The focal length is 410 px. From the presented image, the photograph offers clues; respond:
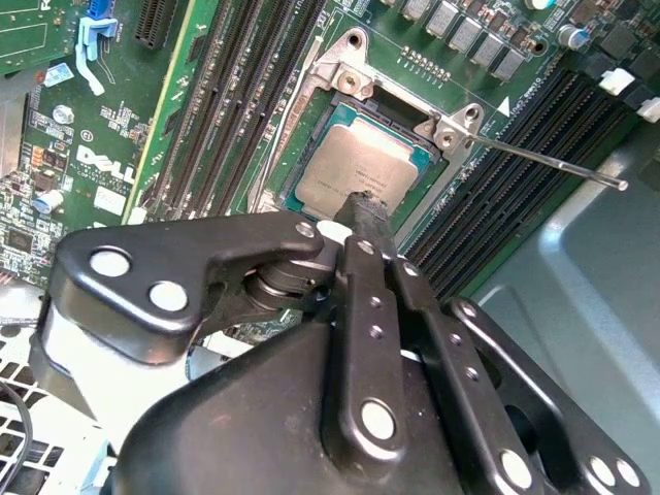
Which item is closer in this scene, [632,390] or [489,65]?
[632,390]

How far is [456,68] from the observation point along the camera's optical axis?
15.7 cm

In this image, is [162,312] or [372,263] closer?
[162,312]

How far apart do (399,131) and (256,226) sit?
0.09 meters

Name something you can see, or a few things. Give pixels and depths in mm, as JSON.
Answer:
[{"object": "cpu", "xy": [352, 164], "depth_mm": 170}, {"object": "thin locking lever", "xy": [548, 160], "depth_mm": 126}]

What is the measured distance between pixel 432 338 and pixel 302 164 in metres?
0.11

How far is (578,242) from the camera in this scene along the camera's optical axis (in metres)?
0.18

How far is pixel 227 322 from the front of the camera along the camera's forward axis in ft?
0.34

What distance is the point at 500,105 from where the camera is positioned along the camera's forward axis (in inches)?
6.46

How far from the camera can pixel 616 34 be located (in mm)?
146

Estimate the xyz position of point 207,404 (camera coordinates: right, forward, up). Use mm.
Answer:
(-17, 57, -22)

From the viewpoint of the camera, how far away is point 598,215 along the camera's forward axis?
0.17 metres

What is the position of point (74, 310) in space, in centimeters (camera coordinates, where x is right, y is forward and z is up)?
(-4.0, 6.4, -1.0)

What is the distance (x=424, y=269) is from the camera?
20.9cm

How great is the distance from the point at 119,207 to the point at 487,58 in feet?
0.57

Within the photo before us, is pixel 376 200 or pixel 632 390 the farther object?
pixel 376 200

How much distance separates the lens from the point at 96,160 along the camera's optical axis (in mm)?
181

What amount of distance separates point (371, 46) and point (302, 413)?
136mm
